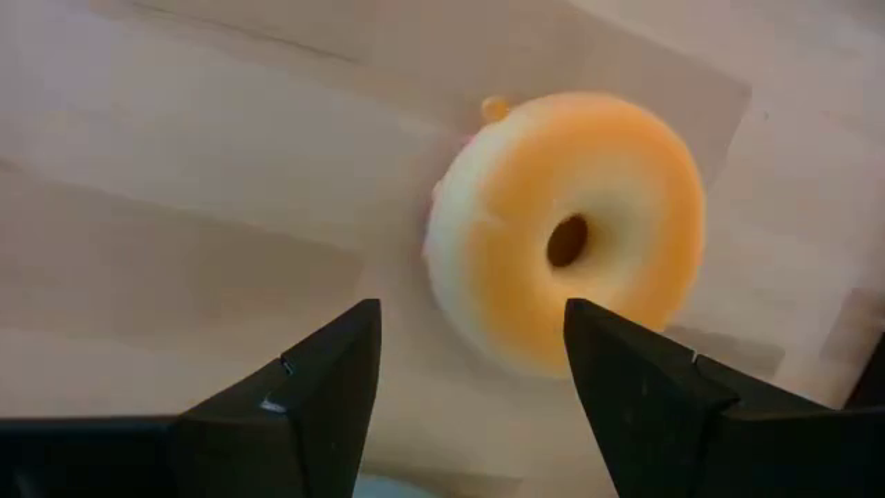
I'm trying to aim at the pink-orange iced donut at x=567, y=235 — tell me the sideways and up/down shift.

right: 0.032 meters and up: 0.006 meters

In the direction the gripper is pointing, how far off is the pink-orange iced donut at x=567, y=235?

0.046 meters

